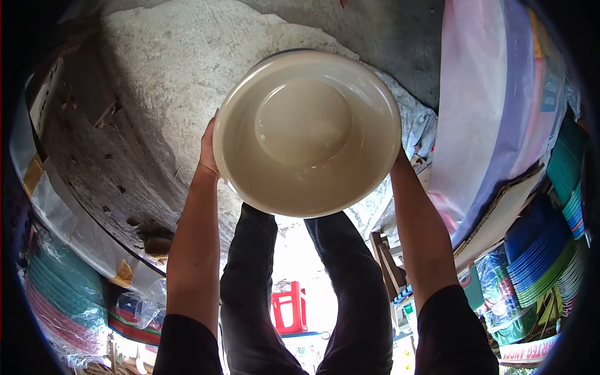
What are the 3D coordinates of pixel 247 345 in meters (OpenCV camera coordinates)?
(-0.109, 0.311, 0.281)

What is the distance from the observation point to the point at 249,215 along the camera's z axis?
0.55m

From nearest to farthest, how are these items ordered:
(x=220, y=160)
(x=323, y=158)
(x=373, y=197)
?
(x=220, y=160), (x=323, y=158), (x=373, y=197)

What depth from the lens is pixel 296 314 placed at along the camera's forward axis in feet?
4.25

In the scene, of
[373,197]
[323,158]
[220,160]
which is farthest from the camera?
[373,197]

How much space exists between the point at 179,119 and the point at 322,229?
534 mm

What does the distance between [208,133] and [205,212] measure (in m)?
0.14

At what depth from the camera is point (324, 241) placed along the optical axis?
501 mm

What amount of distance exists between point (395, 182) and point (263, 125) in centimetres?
29.0

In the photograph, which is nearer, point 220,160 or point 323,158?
point 220,160

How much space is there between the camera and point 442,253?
219 millimetres

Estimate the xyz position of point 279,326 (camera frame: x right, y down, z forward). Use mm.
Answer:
(-199, 1242, 1419)

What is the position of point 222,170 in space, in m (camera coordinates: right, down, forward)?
(-0.135, -0.033, 0.312)

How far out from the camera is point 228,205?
73.9 centimetres

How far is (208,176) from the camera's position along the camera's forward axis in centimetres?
30.3

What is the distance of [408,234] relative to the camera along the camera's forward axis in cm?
28.1

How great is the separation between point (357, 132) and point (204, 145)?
0.30m

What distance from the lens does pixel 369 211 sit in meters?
0.87

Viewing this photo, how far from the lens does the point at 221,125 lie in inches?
10.16

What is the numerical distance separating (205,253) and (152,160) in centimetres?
53.3

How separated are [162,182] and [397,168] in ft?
2.52
